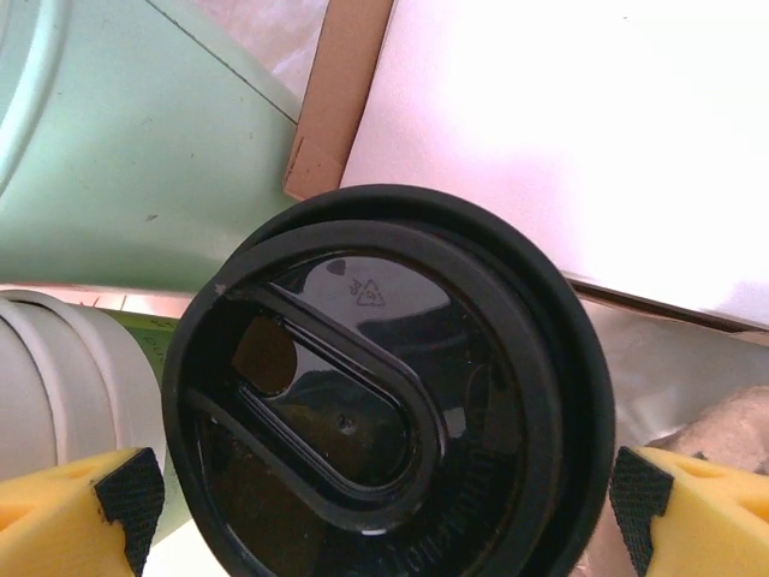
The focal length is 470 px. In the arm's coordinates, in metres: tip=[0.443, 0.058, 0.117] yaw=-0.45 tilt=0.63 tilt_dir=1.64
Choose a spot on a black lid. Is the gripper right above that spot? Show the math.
Black lid: pixel (385, 385)
Where the gripper would land: (387, 472)
Error right in the picture ≈ 0.005 m
Error up in the picture ≈ 0.019 m
Picture right, in the arm's axes = (cos(yaw), sin(yaw)) = (cos(-0.45), sin(-0.45)) = (0.900, -0.435)
Picture up, in the arm's axes = (-sin(yaw), cos(yaw)) = (0.435, 0.900)
Move = error right × picture right + error up × picture up = 0.005 × (0.900, -0.435) + 0.019 × (0.435, 0.900) = (0.013, 0.015) m
Target = tip + move = (0.443, 0.058) + (0.013, 0.015) = (0.456, 0.073) m
Length of the move = √(0.013² + 0.015²) = 0.01985 m
Lined up (within 0.02 m)? 0.01985 < 0.02, so yes
